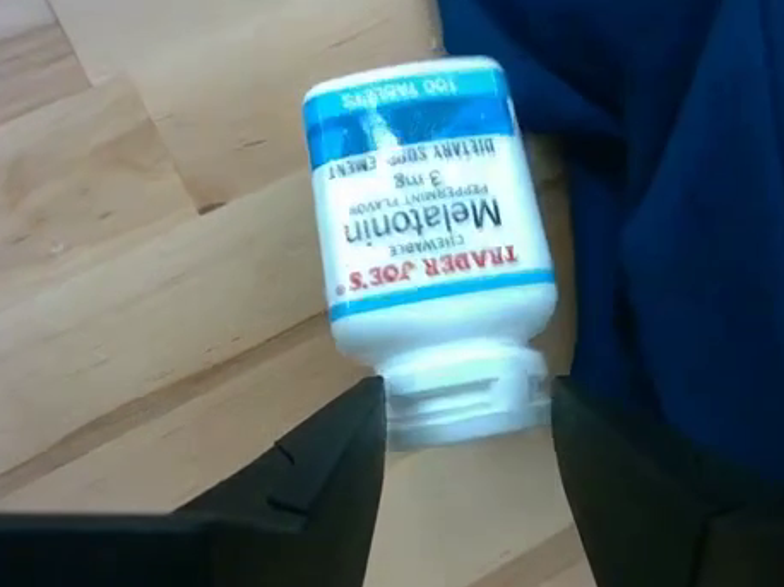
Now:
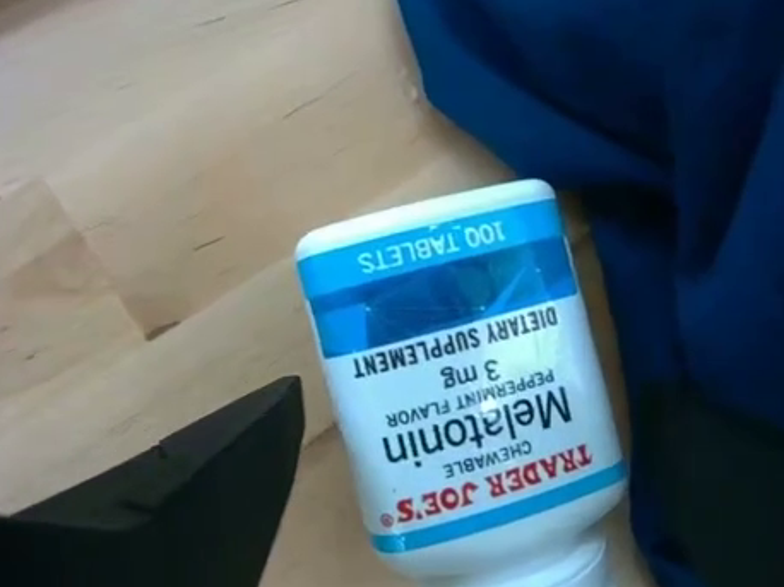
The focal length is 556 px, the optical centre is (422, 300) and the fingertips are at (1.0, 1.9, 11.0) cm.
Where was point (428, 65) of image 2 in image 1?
[448, 18]
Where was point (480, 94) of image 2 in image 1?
[485, 45]
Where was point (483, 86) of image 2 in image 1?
[489, 38]
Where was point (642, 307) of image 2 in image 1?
[596, 238]
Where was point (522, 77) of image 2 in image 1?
[520, 34]
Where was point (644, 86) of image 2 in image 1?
[608, 49]
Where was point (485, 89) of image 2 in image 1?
[490, 41]
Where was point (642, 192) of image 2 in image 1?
[603, 141]
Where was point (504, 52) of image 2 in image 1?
[508, 12]
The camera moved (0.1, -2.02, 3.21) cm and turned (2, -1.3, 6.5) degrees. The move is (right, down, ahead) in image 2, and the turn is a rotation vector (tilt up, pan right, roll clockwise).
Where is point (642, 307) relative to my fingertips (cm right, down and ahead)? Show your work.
In image 1: (596, 238)
Lens distortion: small
Corrected for the turn = (596, 238) rotated by (-2, 1.3, -6.5) degrees = (602, 237)
Disparity in y = 237 − 307 = -70 px
Pixels from centre = 237 − 300 = -63 px
Depth = (focal length × move down − pixels from centre × move ahead) / disparity = (556 × (-2.02) − (-63) × 3.21) / (-70) = (-1123.12 − (-202.23)) / (-70) = -920.89 / (-70) = 13.2 cm
Right of the camera = (x − centre x) × depth / focal length = (642 − 422) × 13.2 / 556 = 5.2 cm
Down from the camera = (y − centre y) × depth / focal length = (307 − 300) × 13.2 / 556 = 0.2 cm
Offset = (right, down, depth) − fingertips = (5.2, 0.2, 13.2) − (1.0, 1.9, 11.0) = (4.2, -1.7, 2.2) cm
Between the fingers? no
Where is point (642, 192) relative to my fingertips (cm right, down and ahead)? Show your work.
In image 1: (603, 141)
Lens distortion: small
Corrected for the turn = (603, 141) rotated by (-2, 1.3, -6.5) degrees = (597, 141)
Disparity in y = 141 − 192 = -51 px
Pixels from centre = 141 − 300 = -159 px
Depth = (focal length × move down − pixels from centre × move ahead) / disparity = (556 × (-2.02) − (-159) × 3.21) / (-51) = (-1123.12 − (-510.39)) / (-51) = -612.73 / (-51) = 12.0 cm
Right of the camera = (x − centre x) × depth / focal length = (642 − 422) × 12.0 / 556 = 4.7 cm
Down from the camera = (y − centre y) × depth / focal length = (192 − 300) × 12.0 / 556 = -2.3 cm
Offset = (right, down, depth) − fingertips = (4.7, -2.3, 12.0) − (1.0, 1.9, 11.0) = (3.7, -4.2, 1.0) cm
Between the fingers? no
